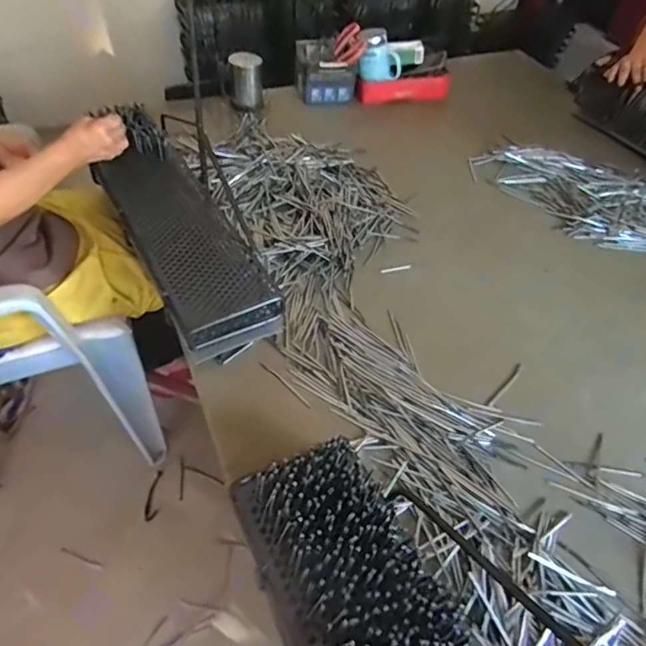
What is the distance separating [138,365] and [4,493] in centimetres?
45.9

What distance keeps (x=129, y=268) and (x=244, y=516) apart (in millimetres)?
540

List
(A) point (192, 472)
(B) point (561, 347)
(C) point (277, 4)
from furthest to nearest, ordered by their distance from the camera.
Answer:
(C) point (277, 4) > (A) point (192, 472) > (B) point (561, 347)

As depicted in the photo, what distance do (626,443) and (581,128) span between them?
0.899 meters

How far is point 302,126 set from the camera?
4.113ft

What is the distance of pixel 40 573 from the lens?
3.439ft

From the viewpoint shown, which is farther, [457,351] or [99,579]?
[99,579]

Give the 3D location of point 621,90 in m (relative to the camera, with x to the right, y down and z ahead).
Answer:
(0.718, -0.561, 1.198)

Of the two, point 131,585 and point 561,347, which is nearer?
point 561,347

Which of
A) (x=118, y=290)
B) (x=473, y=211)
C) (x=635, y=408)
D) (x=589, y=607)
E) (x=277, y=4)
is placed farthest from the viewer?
(x=277, y=4)

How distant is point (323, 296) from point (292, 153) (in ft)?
1.302

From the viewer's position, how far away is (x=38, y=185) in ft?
2.595

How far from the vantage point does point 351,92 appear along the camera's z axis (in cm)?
131.6

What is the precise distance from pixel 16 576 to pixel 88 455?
0.278m

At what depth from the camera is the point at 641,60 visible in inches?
46.16

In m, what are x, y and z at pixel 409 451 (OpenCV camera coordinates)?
(0.115, 0.170, 0.657)

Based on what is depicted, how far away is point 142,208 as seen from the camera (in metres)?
0.877

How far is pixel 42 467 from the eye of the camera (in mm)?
1204

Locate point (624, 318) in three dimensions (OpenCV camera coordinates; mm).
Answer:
(501, -8, 826)

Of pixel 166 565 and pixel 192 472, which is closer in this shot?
pixel 166 565

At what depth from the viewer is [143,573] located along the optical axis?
41.76 inches

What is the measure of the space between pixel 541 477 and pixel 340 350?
32.7 centimetres

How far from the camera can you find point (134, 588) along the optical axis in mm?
1043
